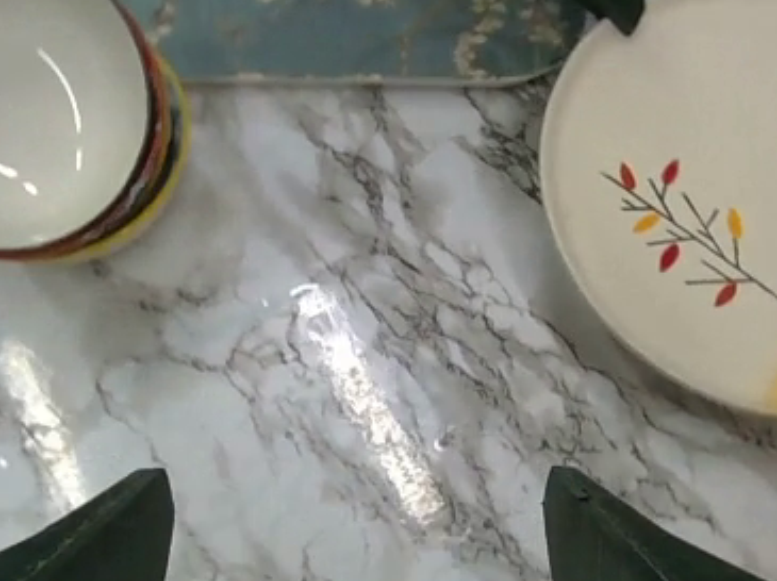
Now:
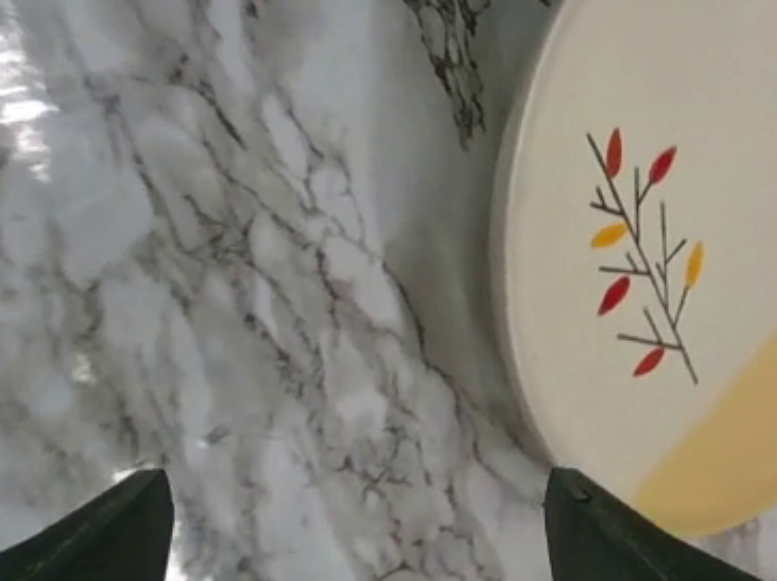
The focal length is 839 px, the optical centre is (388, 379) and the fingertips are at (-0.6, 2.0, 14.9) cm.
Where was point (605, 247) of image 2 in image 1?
[646, 230]
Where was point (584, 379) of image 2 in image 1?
[670, 317]
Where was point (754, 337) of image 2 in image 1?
out of view
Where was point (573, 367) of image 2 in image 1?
[656, 310]
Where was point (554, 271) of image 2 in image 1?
[610, 255]
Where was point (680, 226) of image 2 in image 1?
[707, 203]
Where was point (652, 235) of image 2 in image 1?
[684, 214]
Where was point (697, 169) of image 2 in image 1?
[703, 165]
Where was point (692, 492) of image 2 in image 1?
out of view
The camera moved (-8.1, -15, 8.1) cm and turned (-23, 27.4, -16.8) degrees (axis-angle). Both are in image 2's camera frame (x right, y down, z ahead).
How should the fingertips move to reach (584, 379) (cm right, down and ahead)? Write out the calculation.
Same point in image 1: (670, 317)
Lens distortion: small
Corrected for the turn = (670, 317) rotated by (23, -27.4, 16.8) degrees = (324, -9)
Parallax in y = -9 - 379 = -388 px
Pixels from centre = -9 - 379 = -388 px
Depth = (focal length · move down - pixels from centre · move ahead) / parallax = (839 · (-15) - (-388) · 8.1) / (-388) = (-12585 - (-3142.8)) / (-388) = -9442.2 / (-388) = 24.3 cm
Right of the camera = (x - centre x) · depth / focal length = (584 - 388) · 24.3 / 839 = 5.7 cm
Down from the camera = (y - centre y) · depth / focal length = (379 - 379) · 24.3 / 839 = 0.0 cm
From the fingertips = (right, down, depth) - fingertips = (5.7, 0.0, 24.3) - (-0.6, 2.0, 14.9) = (6.3, -2.0, 9.4) cm
If I closed now, would that point be between the fingertips? no
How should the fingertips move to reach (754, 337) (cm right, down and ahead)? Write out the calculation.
Same point in image 1: out of view, so can't triangulate
Depth by eye ≈ 28.8 cm
Right of the camera = (x - centre x) · depth / focal length = (754 - 388) · 28.8 / 839 = 12.6 cm
Down from the camera = (y - centre y) · depth / focal length = (337 - 379) · 28.8 / 839 = -1.4 cm
From the fingertips = (right, down, depth) - fingertips = (12.6, -1.4, 28.8) - (-0.6, 2.0, 14.9) = (13.2, -3.4, 13.9) cm
If I closed now, would that point be between the fingertips? no
